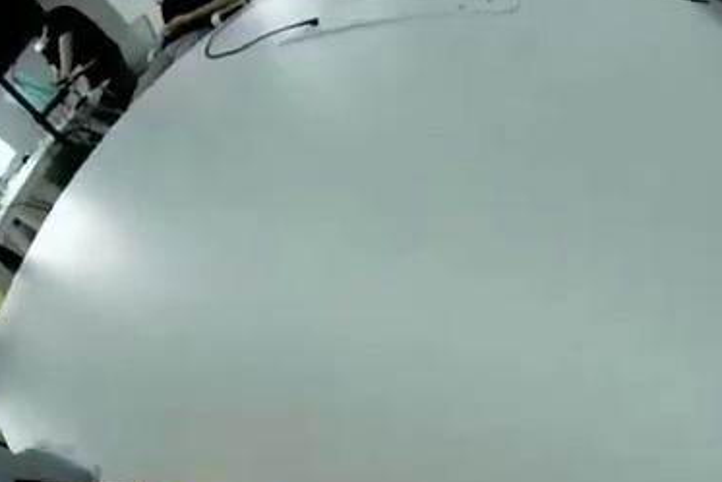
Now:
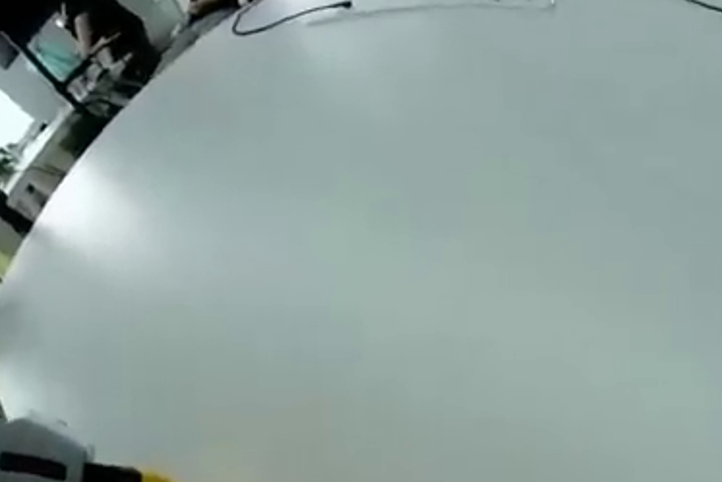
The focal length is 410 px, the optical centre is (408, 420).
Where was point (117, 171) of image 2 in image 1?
[101, 199]
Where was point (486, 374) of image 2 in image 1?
[457, 372]
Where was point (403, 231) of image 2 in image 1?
[373, 241]
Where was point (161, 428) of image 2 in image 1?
[160, 445]
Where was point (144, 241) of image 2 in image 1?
[132, 267]
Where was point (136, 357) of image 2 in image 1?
[132, 379]
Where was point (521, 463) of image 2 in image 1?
[495, 454]
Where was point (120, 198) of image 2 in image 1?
[107, 226]
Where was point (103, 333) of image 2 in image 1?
[99, 359]
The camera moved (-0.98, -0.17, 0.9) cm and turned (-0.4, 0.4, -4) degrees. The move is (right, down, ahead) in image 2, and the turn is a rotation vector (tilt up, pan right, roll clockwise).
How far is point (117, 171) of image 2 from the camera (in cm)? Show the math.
Match in image 1: (101, 199)
Lens distortion: too large to triangulate
Depth ≈ 32.7 cm
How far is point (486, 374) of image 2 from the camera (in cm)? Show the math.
Match in image 1: (457, 372)
Lens distortion: small
Without the rotation = (457, 372) rotated by (0.4, -0.4, 4) degrees = (457, 373)
Disparity in x = 457 − 486 = -29 px
Pixels from centre = 457 − 408 = 49 px
Depth = (focal length × move right − pixels from centre × move ahead) / disparity = (410 × (-0.98) − 49 × 0.9) / (-29) = (-401.8 − 44.1) / (-29) = -445.9 / (-29) = 15.4 cm
